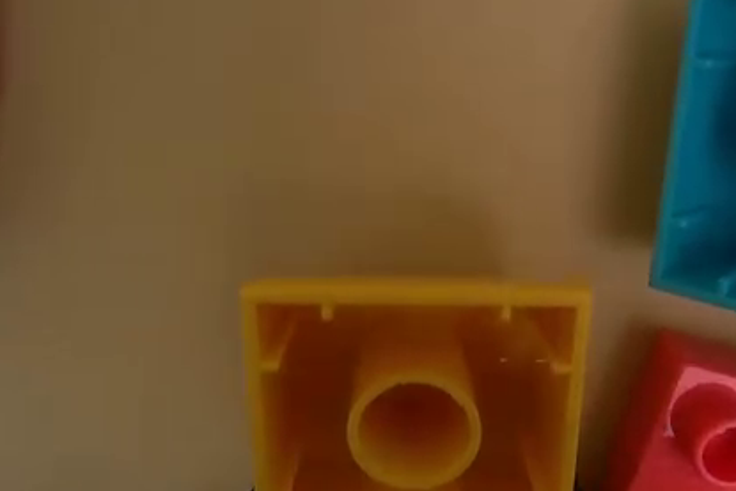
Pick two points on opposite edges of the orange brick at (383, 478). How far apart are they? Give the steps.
True size: about 3.2 cm
Endpoints: (254, 478), (573, 478)
Size in the image = 573 - 254 = 319 px
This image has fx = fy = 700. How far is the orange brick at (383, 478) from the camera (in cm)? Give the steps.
Depth = focal length * true size / size in the image = 700 * 3.2 / 319 = 7.0 cm
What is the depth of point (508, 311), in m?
0.068
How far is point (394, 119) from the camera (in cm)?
8.0
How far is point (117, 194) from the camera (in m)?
0.084
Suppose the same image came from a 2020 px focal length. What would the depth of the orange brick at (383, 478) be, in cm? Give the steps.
Depth = focal length * true size / size in the image = 2020 * 3.2 / 319 = 20.3 cm
